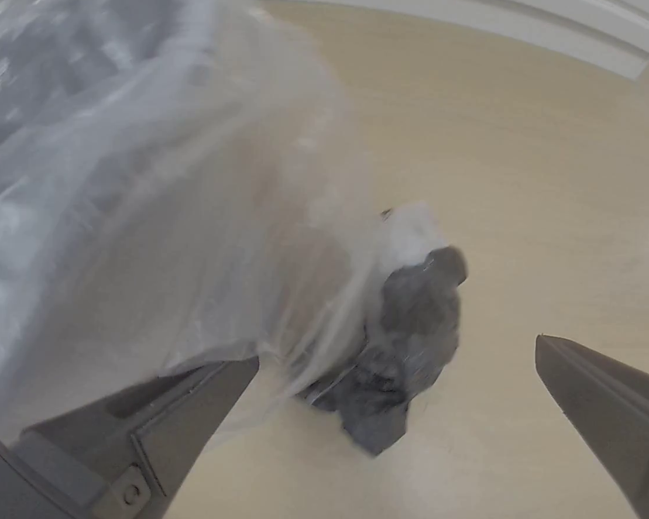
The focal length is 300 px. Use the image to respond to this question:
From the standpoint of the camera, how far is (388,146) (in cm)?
34.4

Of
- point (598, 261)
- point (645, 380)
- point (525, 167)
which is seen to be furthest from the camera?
point (525, 167)

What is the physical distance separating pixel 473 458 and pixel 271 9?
77.0 centimetres

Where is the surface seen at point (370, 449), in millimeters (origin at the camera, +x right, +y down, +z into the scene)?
(26, 132, 198)

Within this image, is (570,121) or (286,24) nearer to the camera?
(570,121)

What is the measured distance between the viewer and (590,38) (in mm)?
332

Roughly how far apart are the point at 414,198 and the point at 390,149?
0.074 metres

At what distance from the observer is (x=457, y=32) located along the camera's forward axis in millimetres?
430

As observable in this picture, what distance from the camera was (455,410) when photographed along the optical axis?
0.789 ft

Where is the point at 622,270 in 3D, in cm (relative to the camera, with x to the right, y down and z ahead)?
(34.4, 3.2, 25.3)

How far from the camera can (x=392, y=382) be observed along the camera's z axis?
0.680 feet

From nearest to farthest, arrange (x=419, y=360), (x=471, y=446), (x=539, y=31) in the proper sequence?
(x=419, y=360), (x=471, y=446), (x=539, y=31)

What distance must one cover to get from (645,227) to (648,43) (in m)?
0.410

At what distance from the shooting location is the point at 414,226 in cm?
22.1

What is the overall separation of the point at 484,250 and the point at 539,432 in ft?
0.610

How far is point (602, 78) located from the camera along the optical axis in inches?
14.39

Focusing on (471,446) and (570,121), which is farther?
(570,121)

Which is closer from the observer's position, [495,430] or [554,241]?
[495,430]

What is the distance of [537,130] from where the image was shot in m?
0.334

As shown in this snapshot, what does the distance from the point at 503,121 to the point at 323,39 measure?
13.30 inches

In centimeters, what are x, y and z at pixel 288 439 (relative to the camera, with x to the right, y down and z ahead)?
(-3.5, 15.2, 24.9)

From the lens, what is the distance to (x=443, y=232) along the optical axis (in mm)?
298

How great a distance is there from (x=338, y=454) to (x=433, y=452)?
7.8 centimetres
